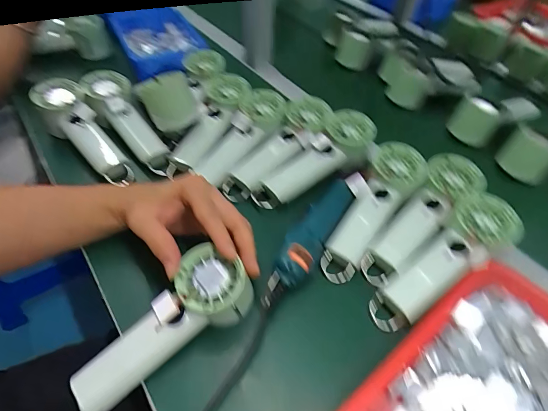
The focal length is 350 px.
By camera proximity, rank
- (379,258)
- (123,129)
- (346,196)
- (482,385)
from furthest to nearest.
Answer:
(123,129)
(346,196)
(379,258)
(482,385)

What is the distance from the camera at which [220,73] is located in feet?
1.83

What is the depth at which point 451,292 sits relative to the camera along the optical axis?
35.9 centimetres

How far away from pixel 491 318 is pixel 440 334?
0.06m

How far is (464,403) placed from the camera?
299mm

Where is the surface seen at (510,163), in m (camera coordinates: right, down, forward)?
(0.367, -0.065, 0.538)

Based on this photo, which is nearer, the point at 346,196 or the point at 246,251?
the point at 246,251

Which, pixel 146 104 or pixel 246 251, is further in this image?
pixel 146 104

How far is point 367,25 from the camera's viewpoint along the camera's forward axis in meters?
0.77

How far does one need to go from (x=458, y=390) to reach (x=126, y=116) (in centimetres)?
51.8

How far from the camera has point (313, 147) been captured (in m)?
0.48

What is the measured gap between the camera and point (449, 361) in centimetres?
32.3

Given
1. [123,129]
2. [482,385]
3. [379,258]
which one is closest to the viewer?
[482,385]

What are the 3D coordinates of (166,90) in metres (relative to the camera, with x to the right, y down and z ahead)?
(-0.146, -0.156, 0.471)

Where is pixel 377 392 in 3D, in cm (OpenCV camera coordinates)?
(9.0, 16.4, 30.2)

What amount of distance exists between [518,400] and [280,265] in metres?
0.24

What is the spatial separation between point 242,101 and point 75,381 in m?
0.41

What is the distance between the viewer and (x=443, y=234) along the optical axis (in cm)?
39.7

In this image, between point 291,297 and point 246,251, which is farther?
point 291,297

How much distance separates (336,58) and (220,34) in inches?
11.24

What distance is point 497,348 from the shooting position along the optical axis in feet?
1.09

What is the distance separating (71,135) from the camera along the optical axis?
0.49m

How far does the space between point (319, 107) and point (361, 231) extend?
203 mm
